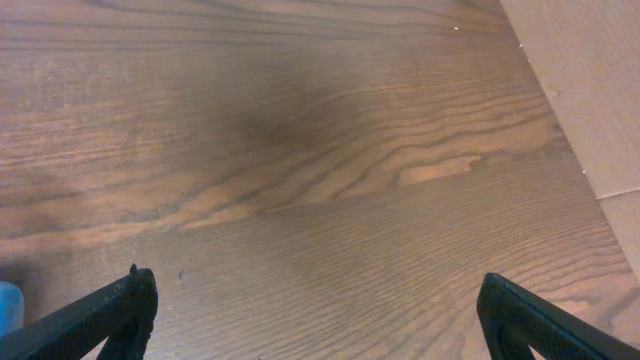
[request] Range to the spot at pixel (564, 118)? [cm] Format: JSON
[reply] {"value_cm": 44.3}
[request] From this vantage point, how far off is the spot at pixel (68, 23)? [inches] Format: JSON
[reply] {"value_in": 12.5}
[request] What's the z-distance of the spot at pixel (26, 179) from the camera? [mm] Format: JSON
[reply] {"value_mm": 267}
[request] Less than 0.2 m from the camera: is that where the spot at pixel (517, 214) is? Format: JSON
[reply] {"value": false}
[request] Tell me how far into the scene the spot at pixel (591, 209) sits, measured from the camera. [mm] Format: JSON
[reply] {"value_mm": 413}
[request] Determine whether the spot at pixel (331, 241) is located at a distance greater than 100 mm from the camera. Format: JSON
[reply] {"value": true}
